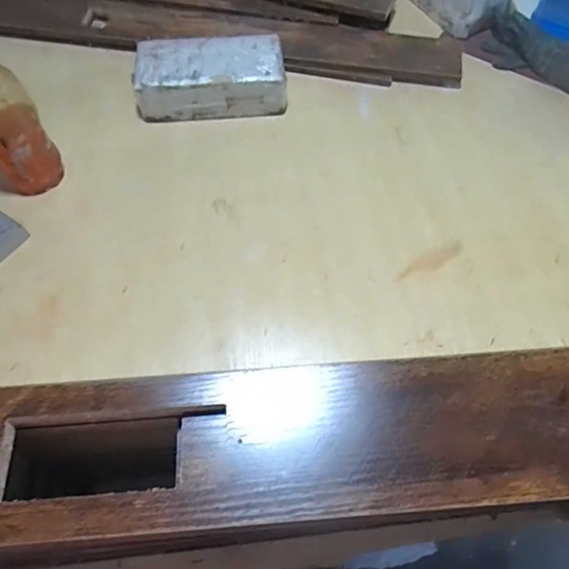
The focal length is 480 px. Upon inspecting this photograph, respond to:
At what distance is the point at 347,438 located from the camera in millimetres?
281

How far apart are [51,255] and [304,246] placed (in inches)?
11.97

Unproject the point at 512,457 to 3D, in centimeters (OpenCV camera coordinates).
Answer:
(12.8, 9.7, 26.9)

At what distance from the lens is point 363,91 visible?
709 mm

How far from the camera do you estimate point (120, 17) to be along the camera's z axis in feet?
2.50

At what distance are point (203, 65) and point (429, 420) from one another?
0.56 m

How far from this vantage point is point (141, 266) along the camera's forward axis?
0.57 metres

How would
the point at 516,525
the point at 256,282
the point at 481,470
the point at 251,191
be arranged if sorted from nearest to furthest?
the point at 481,470 → the point at 256,282 → the point at 251,191 → the point at 516,525

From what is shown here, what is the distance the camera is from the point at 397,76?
720mm

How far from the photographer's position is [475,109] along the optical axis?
0.70 m

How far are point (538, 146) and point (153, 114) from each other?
1.748 feet

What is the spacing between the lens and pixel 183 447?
0.28 m

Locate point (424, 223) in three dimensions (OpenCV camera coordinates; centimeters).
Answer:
(17.3, -7.6, 59.1)

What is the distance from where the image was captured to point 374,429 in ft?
0.93

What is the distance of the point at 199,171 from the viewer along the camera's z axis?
2.044ft

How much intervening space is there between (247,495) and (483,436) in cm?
13.8

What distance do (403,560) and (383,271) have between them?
0.62m

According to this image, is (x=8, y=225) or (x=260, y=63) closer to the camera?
(x=8, y=225)

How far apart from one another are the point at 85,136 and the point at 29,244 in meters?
0.18

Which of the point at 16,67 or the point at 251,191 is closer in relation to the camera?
the point at 251,191

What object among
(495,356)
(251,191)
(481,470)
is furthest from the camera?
(251,191)

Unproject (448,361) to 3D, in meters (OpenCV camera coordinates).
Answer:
(0.103, 0.049, 0.299)

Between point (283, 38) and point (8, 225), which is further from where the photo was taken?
point (283, 38)
